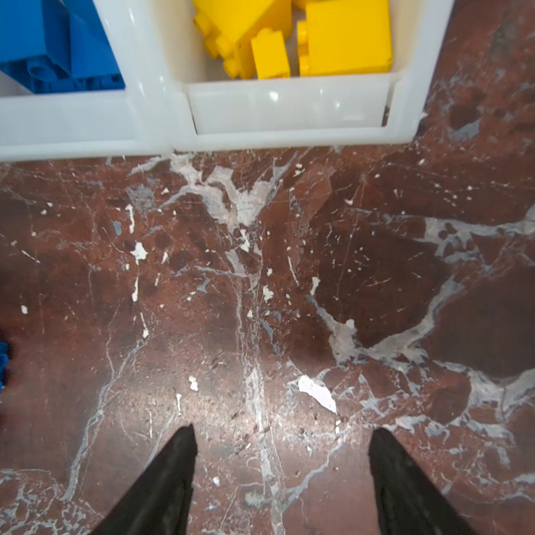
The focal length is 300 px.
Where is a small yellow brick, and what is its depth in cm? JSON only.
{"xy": [267, 45], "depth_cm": 14.6}
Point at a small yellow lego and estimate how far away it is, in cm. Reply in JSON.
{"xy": [344, 32], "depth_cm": 14.3}
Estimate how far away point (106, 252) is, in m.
0.187
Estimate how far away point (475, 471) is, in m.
0.168
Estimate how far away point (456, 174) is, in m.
0.171
